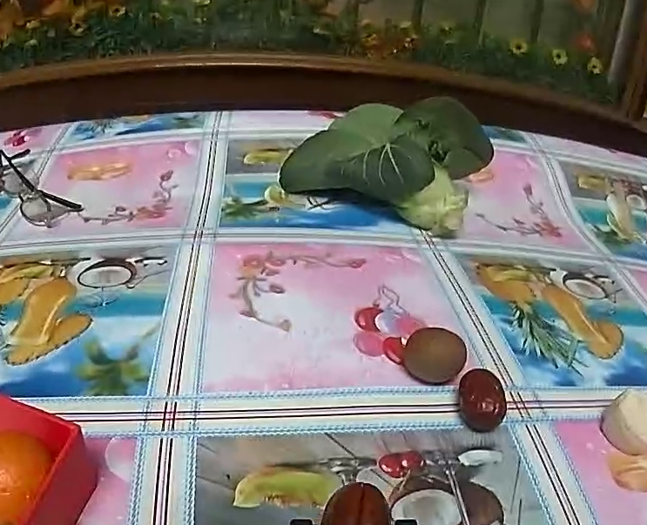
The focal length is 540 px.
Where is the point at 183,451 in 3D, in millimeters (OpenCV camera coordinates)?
(-49, 63, 171)

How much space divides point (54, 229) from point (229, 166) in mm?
135

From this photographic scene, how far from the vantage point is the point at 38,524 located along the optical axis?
0.118m

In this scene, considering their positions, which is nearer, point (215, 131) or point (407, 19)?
point (215, 131)

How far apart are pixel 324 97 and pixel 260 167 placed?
0.771 metres

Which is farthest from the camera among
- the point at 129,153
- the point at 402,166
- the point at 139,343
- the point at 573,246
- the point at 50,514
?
the point at 129,153

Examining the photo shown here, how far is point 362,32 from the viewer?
1.110 m

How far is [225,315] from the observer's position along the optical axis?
0.796 ft

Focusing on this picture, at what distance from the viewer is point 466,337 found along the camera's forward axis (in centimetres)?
24.2

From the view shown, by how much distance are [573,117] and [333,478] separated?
3.977 feet

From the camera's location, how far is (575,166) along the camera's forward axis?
0.443 m

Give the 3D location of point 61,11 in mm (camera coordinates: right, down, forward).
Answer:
(-555, -577, 979)

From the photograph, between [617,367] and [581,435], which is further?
[617,367]

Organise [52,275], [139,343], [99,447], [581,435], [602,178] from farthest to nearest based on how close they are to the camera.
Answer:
1. [602,178]
2. [52,275]
3. [139,343]
4. [581,435]
5. [99,447]

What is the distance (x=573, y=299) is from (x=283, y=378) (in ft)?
0.604

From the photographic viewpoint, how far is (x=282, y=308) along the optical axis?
25.1 cm

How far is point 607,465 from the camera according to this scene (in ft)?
0.588

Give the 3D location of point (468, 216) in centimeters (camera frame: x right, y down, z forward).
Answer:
(10.2, -3.5, 37.3)

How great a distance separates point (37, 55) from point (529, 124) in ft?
3.601

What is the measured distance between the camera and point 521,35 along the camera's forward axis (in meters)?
1.161

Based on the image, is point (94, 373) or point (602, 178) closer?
point (94, 373)

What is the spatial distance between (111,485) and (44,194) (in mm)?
242

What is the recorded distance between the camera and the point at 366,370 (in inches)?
8.51
